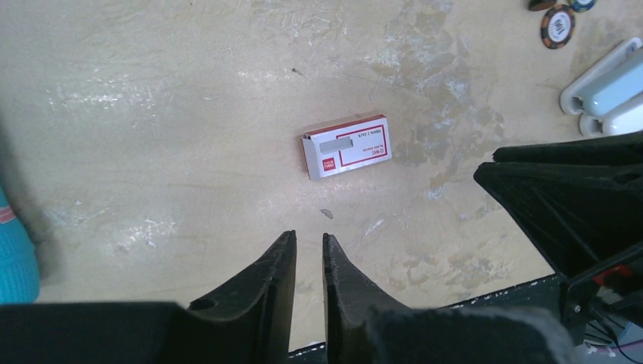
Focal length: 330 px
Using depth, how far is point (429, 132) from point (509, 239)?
17.3 centimeters
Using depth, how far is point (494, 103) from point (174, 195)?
30.3 centimeters
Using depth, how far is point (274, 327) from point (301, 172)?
20.5 centimeters
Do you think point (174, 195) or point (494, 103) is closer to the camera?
point (174, 195)
